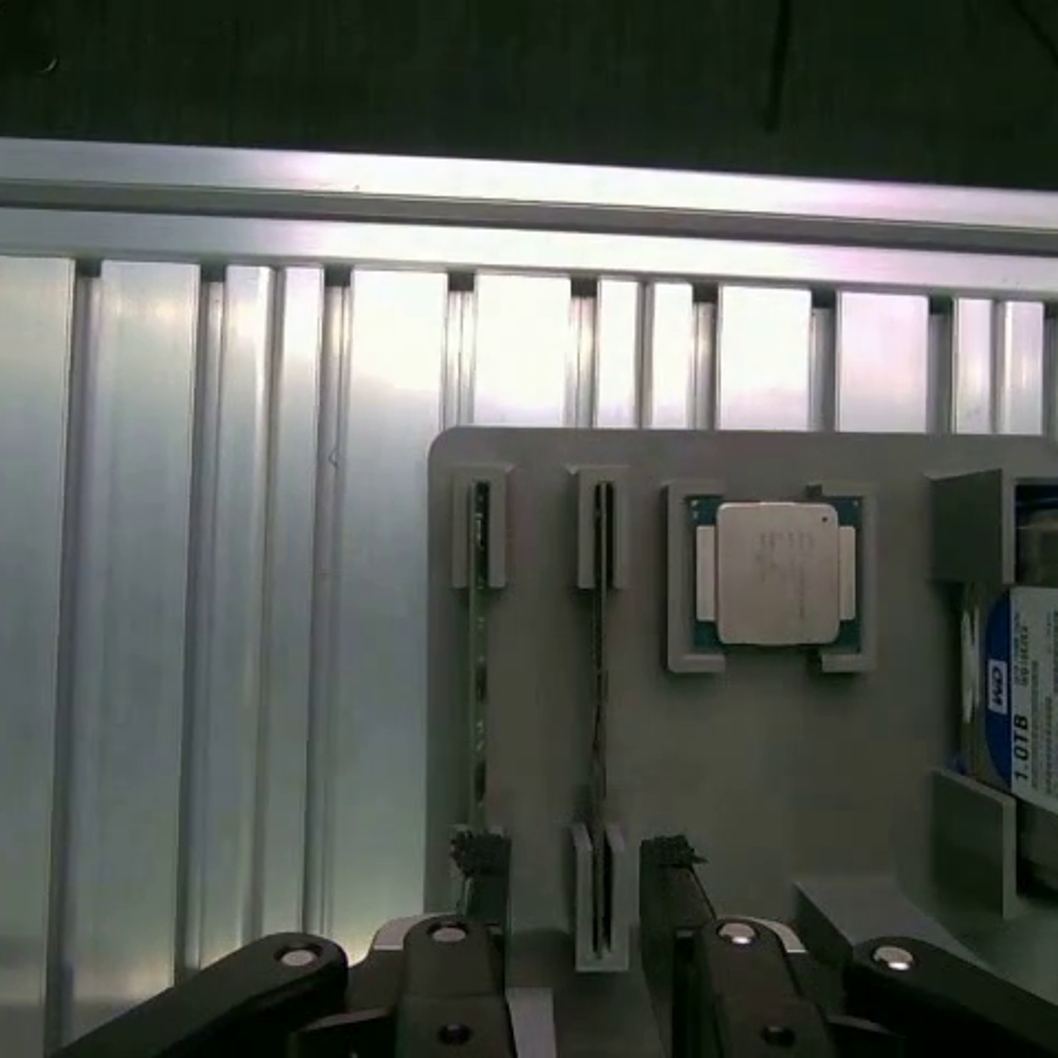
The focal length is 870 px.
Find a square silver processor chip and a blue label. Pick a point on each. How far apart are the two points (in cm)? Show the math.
Square silver processor chip: pixel (779, 549), depth ≈ 26.1 cm
Blue label: pixel (999, 627), depth ≈ 25.0 cm
Difference across the image ≈ 6.5 cm
Depth difference = 26.1 − 25.0 = 1.1 cm
Straight-line distance = √(difference across the image² + depth difference²) = √(6.5² + 1.1²) = 6.6 cm
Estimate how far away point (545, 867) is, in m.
0.268
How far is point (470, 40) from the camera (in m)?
1.146
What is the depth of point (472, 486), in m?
0.247
